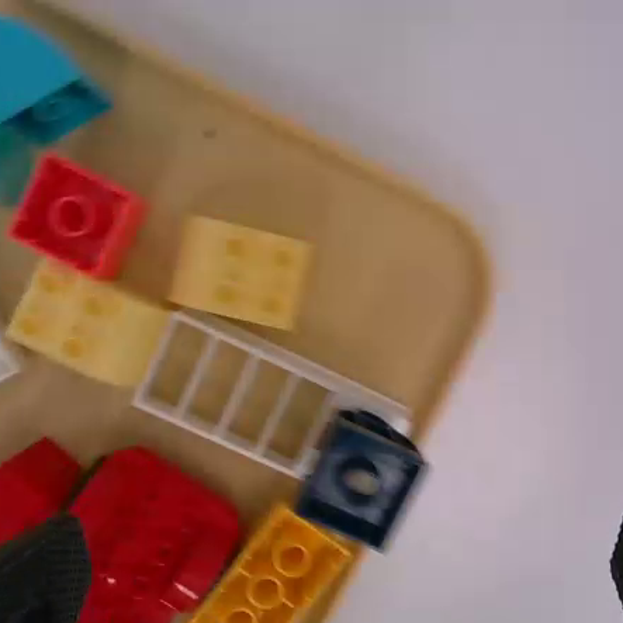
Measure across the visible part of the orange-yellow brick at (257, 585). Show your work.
Real span ≈ 3.3 cm
Edges: (232, 566), (300, 617)
Apparent span = √((300 - 232)² + (617 - 566)²) = 85 px
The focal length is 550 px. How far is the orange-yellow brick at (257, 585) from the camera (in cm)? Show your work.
Depth = focal length × real span / apparent span = 550 × 3.3 / 85 = 21.4 cm
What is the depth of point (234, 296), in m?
0.196
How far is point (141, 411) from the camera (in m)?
0.219
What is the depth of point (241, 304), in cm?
19.6
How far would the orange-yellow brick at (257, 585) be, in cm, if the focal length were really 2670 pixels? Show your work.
Depth = focal length × real span / apparent span = 2670 × 3.3 / 85 = 103.7 cm
